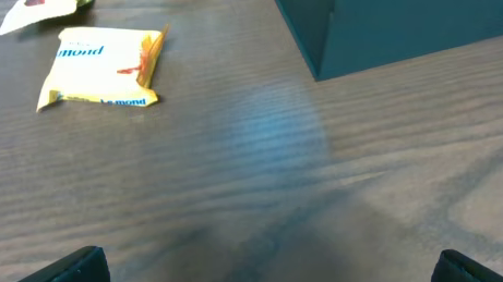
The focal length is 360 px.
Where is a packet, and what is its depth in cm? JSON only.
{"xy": [104, 65], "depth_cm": 21.6}
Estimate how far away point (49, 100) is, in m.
0.224
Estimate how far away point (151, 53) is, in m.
0.231
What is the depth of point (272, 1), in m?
0.286
